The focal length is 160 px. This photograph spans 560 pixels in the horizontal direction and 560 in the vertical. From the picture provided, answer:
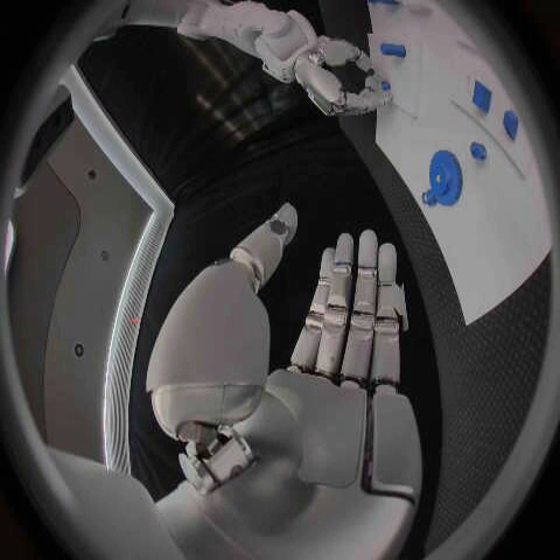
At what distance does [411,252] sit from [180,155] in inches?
69.39

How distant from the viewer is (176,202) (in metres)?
1.537

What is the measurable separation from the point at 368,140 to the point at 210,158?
55.07 inches

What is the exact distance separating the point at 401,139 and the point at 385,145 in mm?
81

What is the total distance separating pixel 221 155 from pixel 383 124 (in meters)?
1.413

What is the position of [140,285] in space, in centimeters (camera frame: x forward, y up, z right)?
(106.3, -3.3, -125.7)

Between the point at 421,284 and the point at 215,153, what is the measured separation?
1.611 m

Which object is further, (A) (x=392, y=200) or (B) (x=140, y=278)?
(B) (x=140, y=278)

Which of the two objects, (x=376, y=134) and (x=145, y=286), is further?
(x=145, y=286)

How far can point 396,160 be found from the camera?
0.249m

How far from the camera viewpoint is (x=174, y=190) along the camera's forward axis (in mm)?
1437

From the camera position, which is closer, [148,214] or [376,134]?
[376,134]

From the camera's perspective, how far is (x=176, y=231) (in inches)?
50.76

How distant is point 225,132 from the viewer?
1053 millimetres

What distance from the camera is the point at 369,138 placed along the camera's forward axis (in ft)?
1.137

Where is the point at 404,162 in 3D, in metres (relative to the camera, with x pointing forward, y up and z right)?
(0.223, 0.186, 0.239)

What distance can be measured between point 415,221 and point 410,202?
1.35 inches

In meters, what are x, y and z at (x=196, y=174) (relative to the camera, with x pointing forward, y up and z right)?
(1.334, 0.867, -0.875)

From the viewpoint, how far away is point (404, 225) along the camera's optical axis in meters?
0.291

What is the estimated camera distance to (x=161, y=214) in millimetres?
1324

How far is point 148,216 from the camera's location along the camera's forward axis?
1.178m
